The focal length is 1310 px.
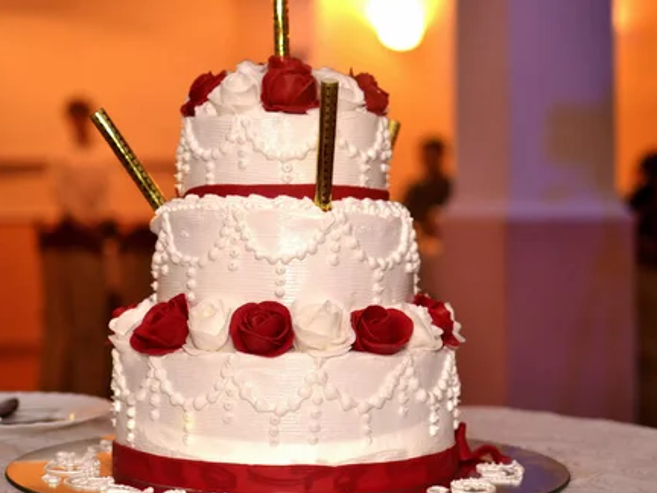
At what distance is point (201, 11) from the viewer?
12.1 metres

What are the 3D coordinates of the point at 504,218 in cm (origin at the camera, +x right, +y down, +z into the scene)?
(74, -12, 555)

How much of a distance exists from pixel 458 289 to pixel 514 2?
1.26m

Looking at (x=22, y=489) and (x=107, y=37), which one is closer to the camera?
(x=22, y=489)

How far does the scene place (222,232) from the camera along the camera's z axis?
201 centimetres

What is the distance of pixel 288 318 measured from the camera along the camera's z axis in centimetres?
187

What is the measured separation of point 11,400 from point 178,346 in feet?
2.32

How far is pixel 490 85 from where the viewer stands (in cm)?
570

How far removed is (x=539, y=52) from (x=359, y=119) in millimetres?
3714

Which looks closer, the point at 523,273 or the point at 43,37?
the point at 523,273

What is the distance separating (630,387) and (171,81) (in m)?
7.14

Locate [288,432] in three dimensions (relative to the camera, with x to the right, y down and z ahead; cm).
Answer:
(-6, 27, 189)

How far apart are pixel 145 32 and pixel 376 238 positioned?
1027 cm

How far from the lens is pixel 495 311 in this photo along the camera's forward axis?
5.58 metres

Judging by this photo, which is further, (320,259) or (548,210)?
(548,210)

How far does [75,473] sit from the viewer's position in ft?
6.44

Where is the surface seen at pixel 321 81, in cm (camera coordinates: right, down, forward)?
(-1, -25, 202)

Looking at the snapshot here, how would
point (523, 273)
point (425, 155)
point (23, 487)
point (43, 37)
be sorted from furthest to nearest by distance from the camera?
1. point (43, 37)
2. point (425, 155)
3. point (523, 273)
4. point (23, 487)

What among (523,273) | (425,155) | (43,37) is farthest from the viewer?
(43,37)

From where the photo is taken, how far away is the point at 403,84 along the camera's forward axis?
12.5 meters

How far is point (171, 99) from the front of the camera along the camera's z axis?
1201cm

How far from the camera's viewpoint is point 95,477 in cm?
196

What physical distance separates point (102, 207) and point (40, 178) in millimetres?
2381
